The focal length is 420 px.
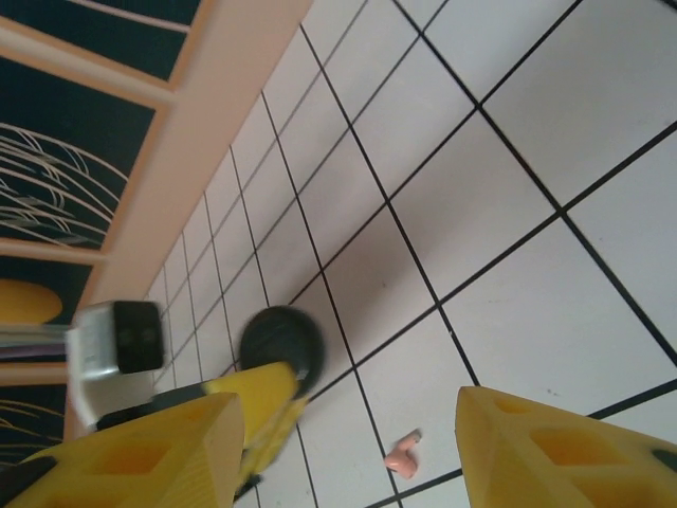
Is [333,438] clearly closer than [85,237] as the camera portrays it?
Yes

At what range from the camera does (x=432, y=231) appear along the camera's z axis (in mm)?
307

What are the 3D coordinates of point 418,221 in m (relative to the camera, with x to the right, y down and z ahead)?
(0.061, -0.028, 0.319)

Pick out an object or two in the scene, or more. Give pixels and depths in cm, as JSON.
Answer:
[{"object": "pink earbud", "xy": [403, 456], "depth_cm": 28.9}]

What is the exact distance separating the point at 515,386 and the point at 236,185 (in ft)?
1.497

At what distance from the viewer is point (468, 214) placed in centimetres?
28.5

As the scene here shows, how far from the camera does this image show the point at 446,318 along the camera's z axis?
28.7 centimetres

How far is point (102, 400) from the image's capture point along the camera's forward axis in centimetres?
22.0

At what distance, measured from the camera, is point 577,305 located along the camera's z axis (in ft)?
0.733

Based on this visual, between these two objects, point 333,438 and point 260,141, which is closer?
point 333,438

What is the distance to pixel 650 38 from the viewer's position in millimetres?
214

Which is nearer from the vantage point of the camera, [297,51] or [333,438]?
[333,438]

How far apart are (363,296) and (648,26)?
0.249m

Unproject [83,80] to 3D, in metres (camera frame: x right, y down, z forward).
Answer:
(-0.301, -0.209, 0.488)

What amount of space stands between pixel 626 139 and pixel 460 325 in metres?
0.141

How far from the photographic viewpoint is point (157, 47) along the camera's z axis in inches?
18.94

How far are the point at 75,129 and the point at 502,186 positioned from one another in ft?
1.743

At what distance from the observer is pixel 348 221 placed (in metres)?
0.383
